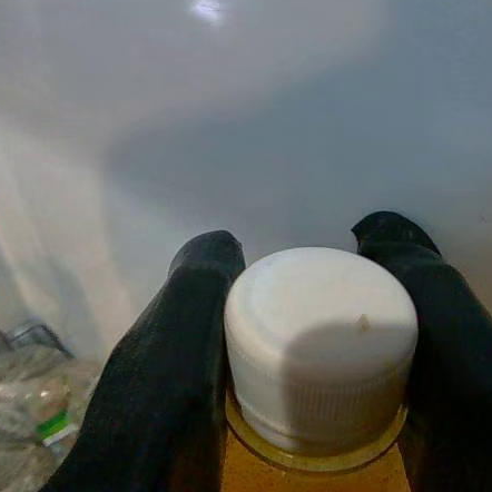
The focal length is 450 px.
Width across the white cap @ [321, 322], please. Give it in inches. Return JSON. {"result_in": 1.0}
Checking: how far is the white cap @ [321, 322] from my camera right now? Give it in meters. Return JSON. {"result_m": 0.062}
